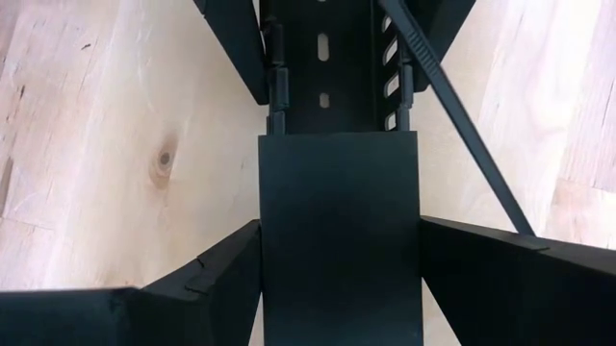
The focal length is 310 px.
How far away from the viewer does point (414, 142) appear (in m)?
0.10

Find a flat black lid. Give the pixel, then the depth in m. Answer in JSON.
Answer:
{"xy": [339, 231], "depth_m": 0.096}

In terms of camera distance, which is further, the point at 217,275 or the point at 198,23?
the point at 198,23

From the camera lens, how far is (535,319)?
61 millimetres

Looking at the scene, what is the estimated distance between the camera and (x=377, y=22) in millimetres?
115

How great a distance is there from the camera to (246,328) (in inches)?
3.12

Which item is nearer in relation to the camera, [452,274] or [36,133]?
[452,274]

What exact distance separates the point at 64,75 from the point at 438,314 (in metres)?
0.21

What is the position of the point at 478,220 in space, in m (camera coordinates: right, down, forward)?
(0.079, 0.021, 0.146)

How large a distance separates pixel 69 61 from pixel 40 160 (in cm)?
4.8

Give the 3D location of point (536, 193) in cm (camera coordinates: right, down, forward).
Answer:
(10.7, 0.9, 14.7)

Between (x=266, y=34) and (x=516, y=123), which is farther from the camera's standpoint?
(x=516, y=123)

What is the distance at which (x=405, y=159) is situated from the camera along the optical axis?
0.10m

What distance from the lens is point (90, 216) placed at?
0.469 feet

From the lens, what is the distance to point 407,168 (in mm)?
97

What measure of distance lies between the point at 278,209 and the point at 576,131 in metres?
0.15

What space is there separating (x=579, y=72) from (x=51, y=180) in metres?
0.25

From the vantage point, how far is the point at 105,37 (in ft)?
0.47
